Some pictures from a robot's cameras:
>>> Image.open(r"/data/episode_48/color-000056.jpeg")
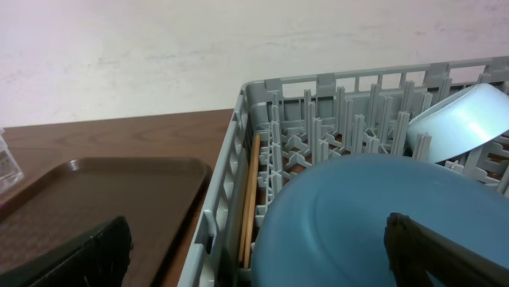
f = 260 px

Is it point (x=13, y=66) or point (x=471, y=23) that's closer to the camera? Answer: Going with point (x=471, y=23).
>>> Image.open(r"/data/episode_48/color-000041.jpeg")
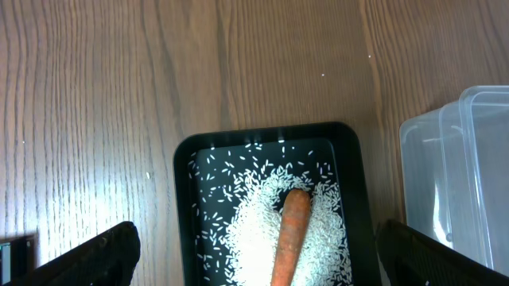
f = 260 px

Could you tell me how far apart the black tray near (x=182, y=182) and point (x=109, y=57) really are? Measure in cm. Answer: They're about 15.9 cm apart.
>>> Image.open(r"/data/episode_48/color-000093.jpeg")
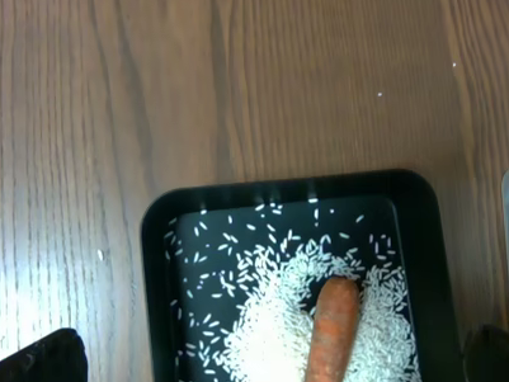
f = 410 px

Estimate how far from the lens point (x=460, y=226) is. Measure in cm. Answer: The depth is 30.8 cm.
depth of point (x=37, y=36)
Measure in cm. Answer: Looks like 28.9 cm.
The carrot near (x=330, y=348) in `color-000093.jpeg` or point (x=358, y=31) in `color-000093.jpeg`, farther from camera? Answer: It's point (x=358, y=31) in `color-000093.jpeg`.
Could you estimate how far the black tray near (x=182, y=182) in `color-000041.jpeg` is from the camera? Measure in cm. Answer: That's 25.1 cm.
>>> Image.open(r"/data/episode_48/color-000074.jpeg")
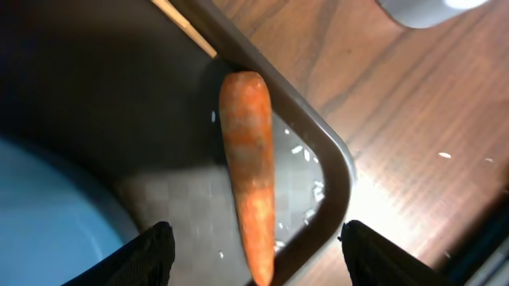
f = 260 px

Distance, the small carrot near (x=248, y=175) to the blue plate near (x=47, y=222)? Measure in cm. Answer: About 11.5 cm.
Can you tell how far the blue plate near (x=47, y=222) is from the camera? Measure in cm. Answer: 14.1 cm, roughly.
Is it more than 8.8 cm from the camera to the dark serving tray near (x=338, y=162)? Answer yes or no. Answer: Yes.
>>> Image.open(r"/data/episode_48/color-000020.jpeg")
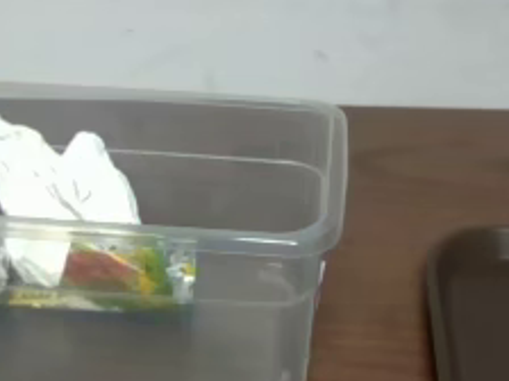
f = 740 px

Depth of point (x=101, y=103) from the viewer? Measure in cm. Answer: Close to 38.6 cm.
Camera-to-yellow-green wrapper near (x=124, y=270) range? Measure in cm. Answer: 28.2 cm, roughly.
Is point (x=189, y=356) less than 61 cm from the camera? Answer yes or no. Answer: Yes.
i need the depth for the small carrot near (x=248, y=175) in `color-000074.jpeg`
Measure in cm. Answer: Around 13.2 cm.
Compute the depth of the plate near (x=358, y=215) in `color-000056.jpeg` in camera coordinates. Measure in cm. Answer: Roughly 16.1 cm from the viewpoint.
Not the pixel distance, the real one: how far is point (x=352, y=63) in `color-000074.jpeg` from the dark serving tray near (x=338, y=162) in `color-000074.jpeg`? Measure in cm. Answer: 6.1 cm or so.
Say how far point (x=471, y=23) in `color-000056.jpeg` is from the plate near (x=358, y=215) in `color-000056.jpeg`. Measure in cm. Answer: 55.4 cm or so.
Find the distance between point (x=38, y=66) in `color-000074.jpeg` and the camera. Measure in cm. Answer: The camera is 13.3 cm from point (x=38, y=66) in `color-000074.jpeg`.
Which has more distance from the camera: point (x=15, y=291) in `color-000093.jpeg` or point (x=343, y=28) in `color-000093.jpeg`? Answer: Point (x=343, y=28) in `color-000093.jpeg`, by depth.
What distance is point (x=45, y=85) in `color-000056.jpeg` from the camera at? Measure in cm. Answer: Close to 64.1 cm.
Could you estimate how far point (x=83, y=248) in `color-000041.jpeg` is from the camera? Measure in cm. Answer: Its depth is about 7.3 cm.
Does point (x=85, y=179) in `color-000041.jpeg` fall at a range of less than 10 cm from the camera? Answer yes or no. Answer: No.
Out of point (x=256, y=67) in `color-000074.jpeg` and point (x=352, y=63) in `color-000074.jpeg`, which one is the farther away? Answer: My answer is point (x=352, y=63) in `color-000074.jpeg`.
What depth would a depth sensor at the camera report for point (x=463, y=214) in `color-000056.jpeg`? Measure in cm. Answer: 15.2 cm.
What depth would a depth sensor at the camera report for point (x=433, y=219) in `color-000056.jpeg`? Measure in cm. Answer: Roughly 15.1 cm from the viewpoint.
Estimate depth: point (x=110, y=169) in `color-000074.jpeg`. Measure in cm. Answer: Estimated at 14.6 cm.
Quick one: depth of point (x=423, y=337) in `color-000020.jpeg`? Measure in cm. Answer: It's roughly 36.9 cm from the lens.
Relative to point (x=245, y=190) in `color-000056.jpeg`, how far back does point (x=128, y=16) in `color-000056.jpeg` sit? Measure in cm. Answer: Point (x=128, y=16) in `color-000056.jpeg` is 21.9 cm farther back.
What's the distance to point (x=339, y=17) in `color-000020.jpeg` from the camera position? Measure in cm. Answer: The depth is 58.5 cm.
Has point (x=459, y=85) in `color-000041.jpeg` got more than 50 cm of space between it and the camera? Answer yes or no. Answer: No.
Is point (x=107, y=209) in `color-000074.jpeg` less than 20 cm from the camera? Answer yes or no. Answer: Yes.
